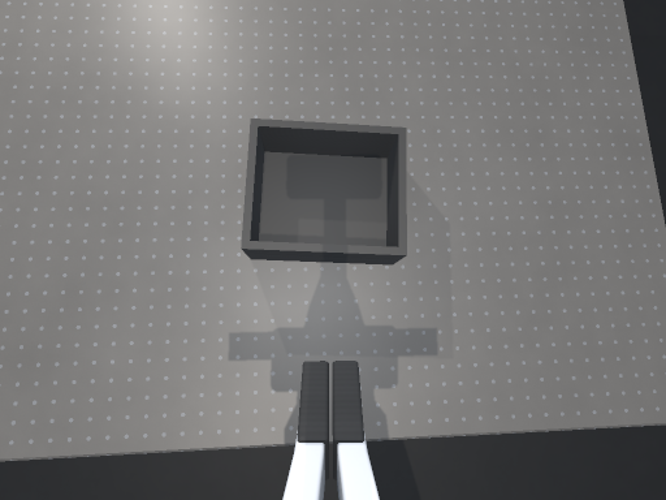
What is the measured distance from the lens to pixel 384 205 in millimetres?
310

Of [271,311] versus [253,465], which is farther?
[253,465]

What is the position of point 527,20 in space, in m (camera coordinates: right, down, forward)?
(0.174, -0.206, 0.353)

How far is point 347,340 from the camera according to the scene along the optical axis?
293 millimetres

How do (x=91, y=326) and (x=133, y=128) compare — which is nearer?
(x=91, y=326)

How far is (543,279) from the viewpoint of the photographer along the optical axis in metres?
0.31

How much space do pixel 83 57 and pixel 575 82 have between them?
16.36 inches

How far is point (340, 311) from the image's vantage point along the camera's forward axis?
0.972ft

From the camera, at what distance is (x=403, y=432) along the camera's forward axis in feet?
0.93

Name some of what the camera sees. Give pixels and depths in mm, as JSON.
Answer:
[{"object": "tray", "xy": [325, 193], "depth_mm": 309}]

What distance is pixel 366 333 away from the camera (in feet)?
0.97

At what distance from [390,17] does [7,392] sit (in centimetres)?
41.5

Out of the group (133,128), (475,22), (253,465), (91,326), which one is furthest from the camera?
(253,465)

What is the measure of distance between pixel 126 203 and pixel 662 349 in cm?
43.0

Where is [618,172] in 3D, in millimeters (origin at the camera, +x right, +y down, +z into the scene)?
(241, -65, 332)

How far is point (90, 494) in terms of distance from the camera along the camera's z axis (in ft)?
2.82

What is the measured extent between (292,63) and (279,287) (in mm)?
188

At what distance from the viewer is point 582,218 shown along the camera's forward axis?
1.058ft
